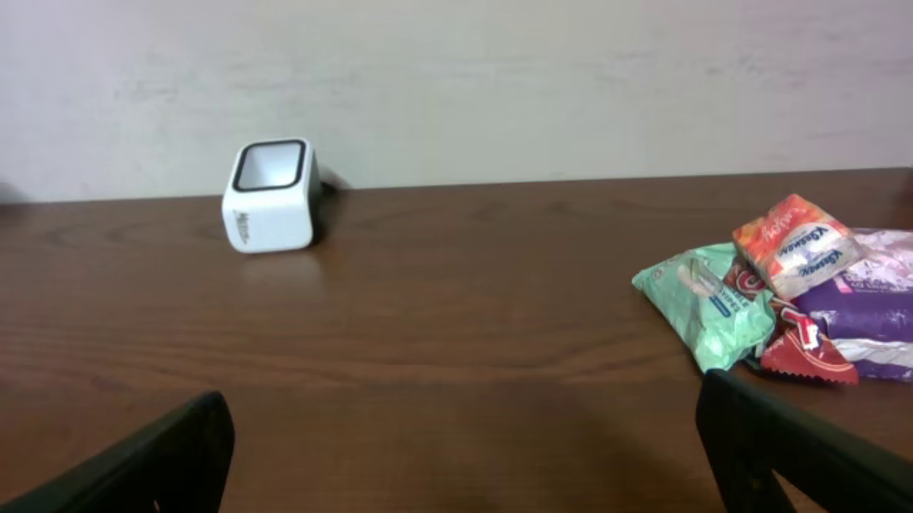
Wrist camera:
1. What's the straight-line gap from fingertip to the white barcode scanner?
42.3 centimetres
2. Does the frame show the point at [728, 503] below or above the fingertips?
below
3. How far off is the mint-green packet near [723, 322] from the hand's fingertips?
27.4 centimetres
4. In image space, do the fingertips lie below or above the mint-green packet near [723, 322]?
below
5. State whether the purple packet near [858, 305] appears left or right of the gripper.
right
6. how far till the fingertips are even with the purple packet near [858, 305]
17.7 centimetres
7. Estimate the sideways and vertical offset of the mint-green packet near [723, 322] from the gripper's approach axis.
right 17.7 centimetres / down 9.5 centimetres
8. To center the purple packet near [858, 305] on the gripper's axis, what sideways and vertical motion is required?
right 25.2 centimetres / down 7.6 centimetres
